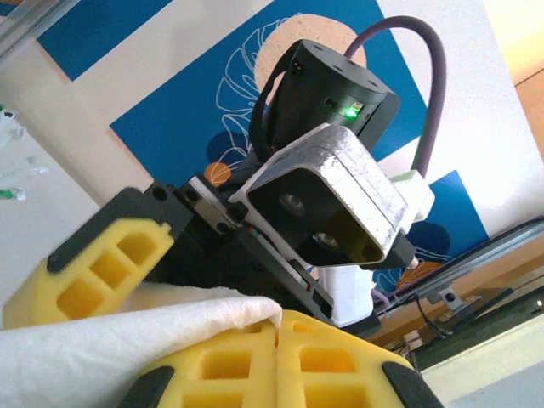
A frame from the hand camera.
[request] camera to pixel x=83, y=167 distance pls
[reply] 77.4 centimeters
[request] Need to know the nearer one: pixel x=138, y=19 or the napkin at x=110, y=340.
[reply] The napkin at x=110, y=340
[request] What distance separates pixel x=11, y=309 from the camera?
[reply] 9.7 centimeters
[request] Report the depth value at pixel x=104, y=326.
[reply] 6.4 centimeters
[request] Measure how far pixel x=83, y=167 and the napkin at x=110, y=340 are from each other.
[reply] 82.9 centimeters
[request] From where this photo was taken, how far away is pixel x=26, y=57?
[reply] 68.5 centimeters
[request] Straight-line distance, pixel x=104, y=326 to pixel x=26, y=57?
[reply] 84.9 centimeters
